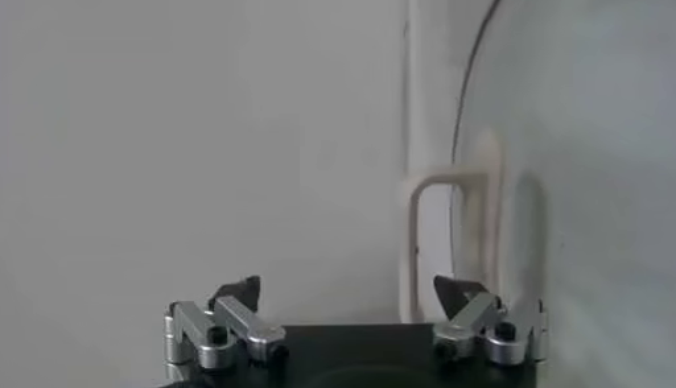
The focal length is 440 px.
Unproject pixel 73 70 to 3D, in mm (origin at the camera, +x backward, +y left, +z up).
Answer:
(-565, 357, 166)

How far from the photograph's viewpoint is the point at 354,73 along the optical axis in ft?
1.89

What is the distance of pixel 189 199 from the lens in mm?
620

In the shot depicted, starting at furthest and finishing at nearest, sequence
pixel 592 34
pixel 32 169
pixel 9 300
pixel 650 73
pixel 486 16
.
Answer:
pixel 9 300 > pixel 32 169 > pixel 486 16 > pixel 592 34 > pixel 650 73

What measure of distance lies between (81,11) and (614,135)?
62.1cm

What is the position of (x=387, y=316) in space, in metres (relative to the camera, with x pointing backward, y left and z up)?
(-0.666, -0.074, -0.185)

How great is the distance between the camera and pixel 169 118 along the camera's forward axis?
1.931 ft

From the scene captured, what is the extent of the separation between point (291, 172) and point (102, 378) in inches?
18.49

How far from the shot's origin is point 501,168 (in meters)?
0.20

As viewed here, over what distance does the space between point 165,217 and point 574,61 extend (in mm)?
573

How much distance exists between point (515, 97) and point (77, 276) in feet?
2.19

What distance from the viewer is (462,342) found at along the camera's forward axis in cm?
15.7

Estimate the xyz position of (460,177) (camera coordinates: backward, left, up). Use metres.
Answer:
(-0.213, -0.059, 0.008)

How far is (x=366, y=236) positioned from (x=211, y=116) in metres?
0.28

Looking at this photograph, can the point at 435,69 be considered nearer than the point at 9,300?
Yes

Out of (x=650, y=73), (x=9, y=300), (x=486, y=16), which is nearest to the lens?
(x=650, y=73)

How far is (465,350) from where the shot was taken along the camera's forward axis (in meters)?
0.16

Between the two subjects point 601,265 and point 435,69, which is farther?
point 435,69

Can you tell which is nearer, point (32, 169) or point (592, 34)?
point (592, 34)

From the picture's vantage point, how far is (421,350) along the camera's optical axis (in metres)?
0.16

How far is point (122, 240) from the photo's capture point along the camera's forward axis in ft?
2.09

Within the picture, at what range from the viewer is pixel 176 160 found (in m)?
0.60

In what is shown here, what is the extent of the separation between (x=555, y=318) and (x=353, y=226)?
1.394 feet
